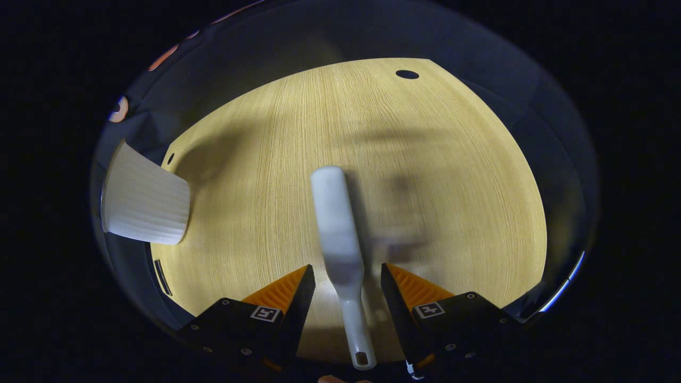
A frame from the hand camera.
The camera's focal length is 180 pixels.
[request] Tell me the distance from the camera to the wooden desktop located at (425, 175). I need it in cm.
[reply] 19.7 cm
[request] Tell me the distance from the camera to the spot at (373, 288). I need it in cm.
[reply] 16.7 cm
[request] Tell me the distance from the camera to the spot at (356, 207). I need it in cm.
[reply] 20.2 cm
